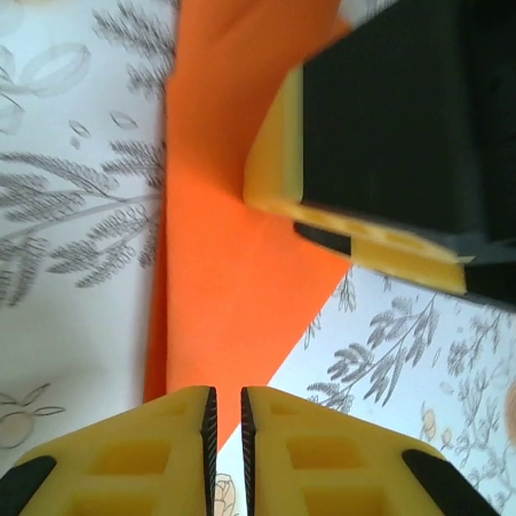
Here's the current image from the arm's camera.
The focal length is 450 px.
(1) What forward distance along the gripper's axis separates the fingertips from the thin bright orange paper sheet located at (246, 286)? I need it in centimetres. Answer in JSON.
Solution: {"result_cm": 5.5}
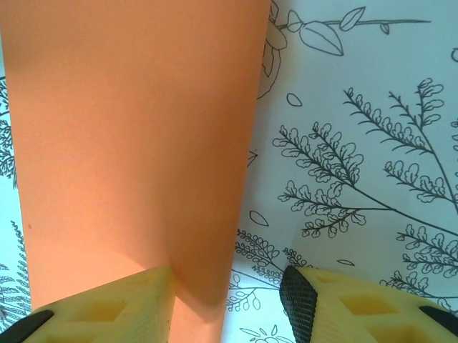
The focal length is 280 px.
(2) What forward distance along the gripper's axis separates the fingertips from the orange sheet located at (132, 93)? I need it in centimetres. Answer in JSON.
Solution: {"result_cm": 1.5}
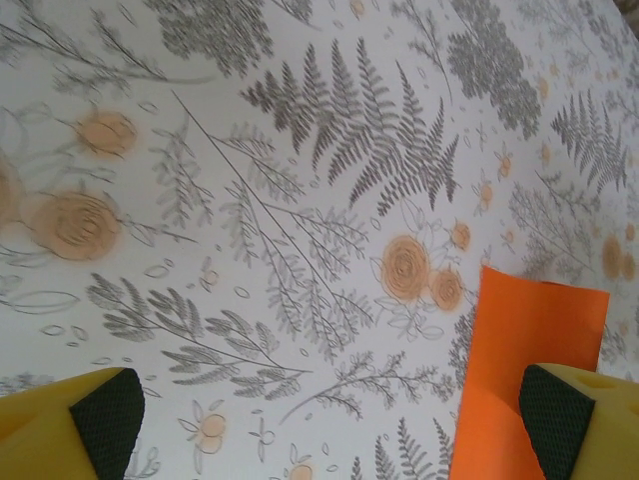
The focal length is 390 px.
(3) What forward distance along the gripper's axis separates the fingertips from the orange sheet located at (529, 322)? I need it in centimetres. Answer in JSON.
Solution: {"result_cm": 16.0}
